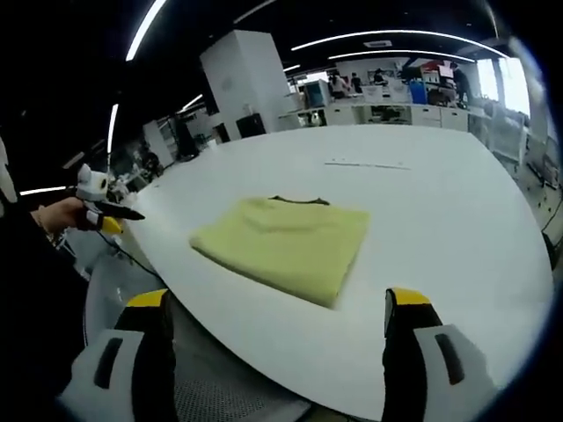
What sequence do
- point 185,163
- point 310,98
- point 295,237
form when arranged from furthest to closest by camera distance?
point 310,98 > point 185,163 > point 295,237

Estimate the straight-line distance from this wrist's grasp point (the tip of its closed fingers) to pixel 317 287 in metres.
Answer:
0.143

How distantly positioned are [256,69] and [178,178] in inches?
98.45

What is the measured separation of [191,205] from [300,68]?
6490 millimetres

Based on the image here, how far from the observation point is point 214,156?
4.258 ft

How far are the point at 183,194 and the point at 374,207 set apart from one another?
78.2 centimetres

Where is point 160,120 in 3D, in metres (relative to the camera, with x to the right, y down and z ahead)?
(-4.059, -3.169, 4.928)

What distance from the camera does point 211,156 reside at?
1.332 metres

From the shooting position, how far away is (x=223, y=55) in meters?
2.265

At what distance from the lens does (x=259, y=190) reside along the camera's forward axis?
0.581 metres

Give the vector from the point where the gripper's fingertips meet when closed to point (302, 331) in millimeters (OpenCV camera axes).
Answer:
(20, 100, 76)

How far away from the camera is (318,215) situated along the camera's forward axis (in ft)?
1.253

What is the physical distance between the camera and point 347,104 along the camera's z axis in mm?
2050

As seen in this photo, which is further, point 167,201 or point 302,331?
point 167,201

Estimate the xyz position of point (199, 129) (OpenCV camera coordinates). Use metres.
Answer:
(-2.594, -2.700, 5.325)

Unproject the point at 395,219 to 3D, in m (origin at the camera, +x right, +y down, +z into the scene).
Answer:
(0.226, 0.015, 0.309)

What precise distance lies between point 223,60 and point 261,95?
1045 mm

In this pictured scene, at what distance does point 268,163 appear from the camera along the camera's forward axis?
761 mm

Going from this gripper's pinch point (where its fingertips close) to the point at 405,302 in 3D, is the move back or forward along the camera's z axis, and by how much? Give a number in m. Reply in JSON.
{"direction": "back", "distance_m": 0.054}

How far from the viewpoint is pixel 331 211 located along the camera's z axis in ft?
1.235

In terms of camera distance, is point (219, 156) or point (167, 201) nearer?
point (167, 201)

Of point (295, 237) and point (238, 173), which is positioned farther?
point (238, 173)

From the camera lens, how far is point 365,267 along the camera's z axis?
254mm

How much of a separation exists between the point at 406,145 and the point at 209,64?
3578 millimetres

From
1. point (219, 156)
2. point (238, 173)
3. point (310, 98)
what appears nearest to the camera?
point (238, 173)

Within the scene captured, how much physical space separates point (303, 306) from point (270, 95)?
128.76 inches

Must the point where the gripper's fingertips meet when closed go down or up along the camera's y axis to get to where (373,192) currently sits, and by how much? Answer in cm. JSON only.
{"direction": "up", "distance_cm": 10.0}
